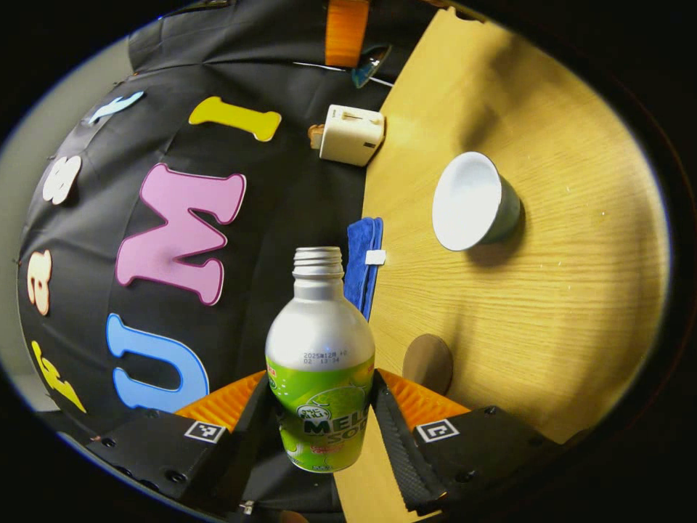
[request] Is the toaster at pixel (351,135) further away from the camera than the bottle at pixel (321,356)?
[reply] Yes.
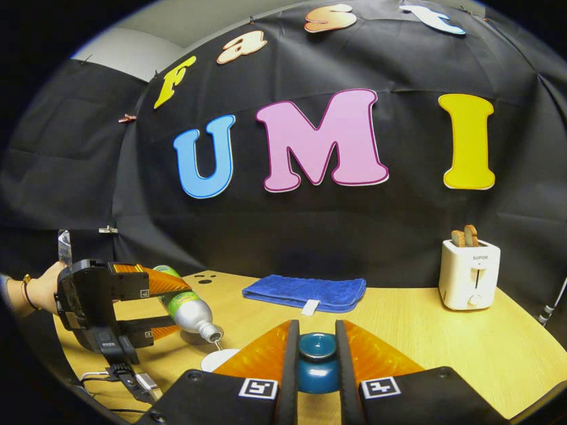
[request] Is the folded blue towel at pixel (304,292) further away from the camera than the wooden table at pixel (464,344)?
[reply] Yes.
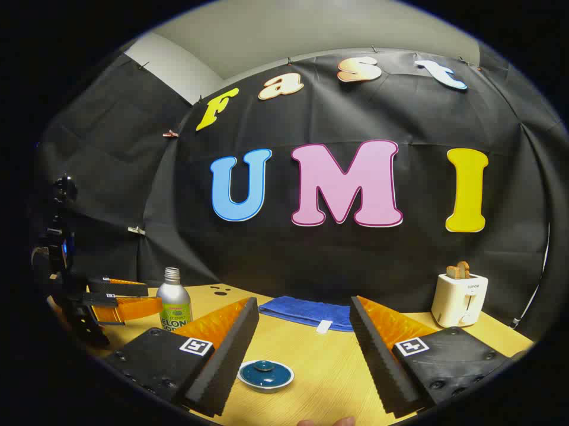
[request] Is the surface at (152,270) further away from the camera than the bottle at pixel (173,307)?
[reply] Yes.
